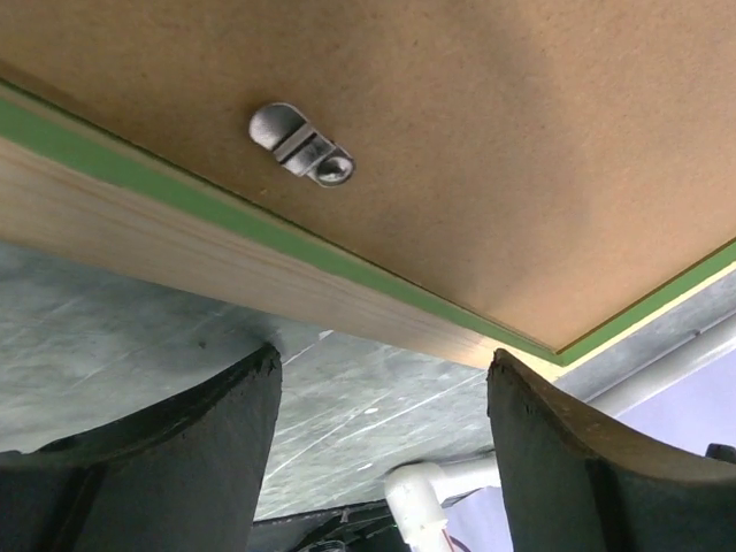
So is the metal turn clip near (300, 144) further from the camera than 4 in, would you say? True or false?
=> False.
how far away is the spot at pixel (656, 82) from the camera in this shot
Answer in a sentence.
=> From the viewpoint of this photo, the spot at pixel (656, 82) is 3.9 in away.
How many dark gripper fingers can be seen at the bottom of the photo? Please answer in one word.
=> Two
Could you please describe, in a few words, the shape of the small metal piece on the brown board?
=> Elongated with rounded ends
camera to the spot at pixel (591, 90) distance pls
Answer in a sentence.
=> The camera is separated from the spot at pixel (591, 90) by 3.6 in.
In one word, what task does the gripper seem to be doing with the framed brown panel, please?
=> Grasping
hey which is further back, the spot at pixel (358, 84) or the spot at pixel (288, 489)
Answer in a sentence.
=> Between the spot at pixel (288, 489) and the spot at pixel (358, 84), the one that lies farther from the camera is the spot at pixel (288, 489).
